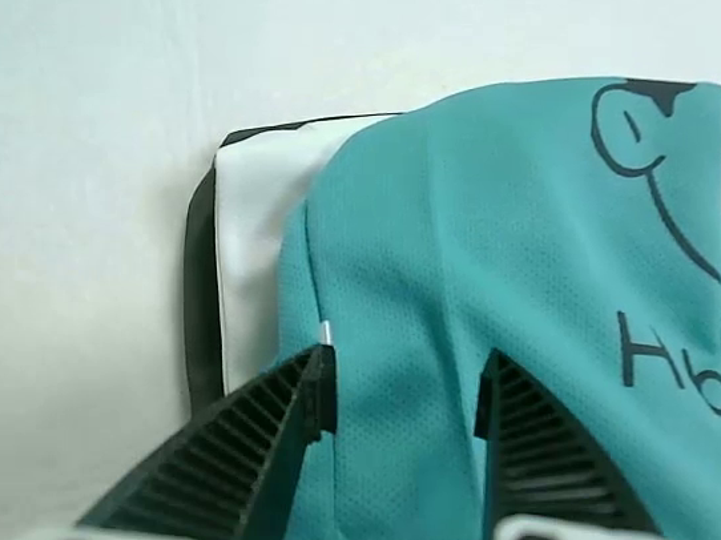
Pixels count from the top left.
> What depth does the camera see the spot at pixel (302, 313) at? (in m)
0.153 m.
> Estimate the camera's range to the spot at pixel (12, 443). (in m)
0.192 m.
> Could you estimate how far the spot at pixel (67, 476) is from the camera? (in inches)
7.5 in.
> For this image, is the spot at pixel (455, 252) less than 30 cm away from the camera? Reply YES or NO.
YES.
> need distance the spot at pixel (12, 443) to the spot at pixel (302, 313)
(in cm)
11.3 cm.
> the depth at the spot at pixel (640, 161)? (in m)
0.165 m.
